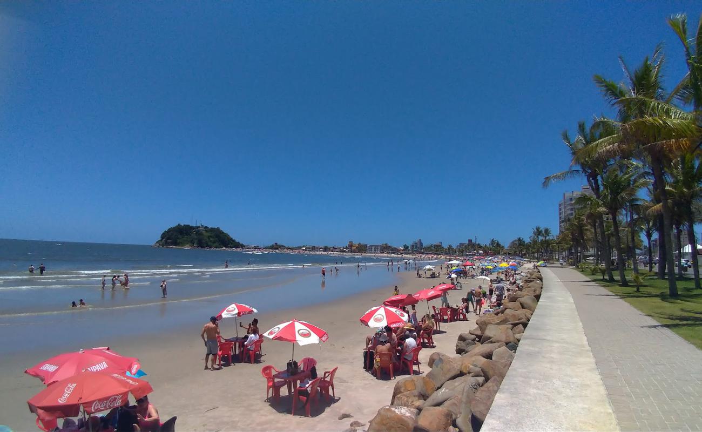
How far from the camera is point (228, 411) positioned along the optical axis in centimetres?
727

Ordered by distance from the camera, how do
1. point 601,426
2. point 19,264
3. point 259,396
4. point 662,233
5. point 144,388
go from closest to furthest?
point 601,426
point 144,388
point 259,396
point 662,233
point 19,264

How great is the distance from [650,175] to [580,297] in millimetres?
13488

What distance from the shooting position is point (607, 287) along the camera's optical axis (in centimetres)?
2155

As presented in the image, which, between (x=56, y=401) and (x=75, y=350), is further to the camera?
(x=75, y=350)

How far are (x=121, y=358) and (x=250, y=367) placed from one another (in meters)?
4.69

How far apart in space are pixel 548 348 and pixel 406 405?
11.5 feet

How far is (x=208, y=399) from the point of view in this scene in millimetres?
7914

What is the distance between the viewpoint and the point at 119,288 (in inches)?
1155

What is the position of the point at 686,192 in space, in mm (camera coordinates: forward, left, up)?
(21609, -18874, 1323)

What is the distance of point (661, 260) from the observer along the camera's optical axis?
85.7 ft

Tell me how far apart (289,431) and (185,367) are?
534cm

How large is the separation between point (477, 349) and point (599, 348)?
2.51 metres

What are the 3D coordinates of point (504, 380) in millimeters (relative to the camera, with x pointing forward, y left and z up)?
(5543, -2212, -2384)

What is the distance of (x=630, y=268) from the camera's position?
46875mm

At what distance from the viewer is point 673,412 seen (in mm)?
4629

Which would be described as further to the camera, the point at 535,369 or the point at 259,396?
the point at 259,396

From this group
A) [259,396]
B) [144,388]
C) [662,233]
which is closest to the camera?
[144,388]

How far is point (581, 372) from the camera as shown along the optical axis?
592cm

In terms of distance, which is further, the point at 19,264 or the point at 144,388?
the point at 19,264

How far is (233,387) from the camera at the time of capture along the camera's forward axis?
866 centimetres

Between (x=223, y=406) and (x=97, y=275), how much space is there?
4267 cm

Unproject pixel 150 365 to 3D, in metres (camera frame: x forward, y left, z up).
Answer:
(10.63, 5.56, -4.14)
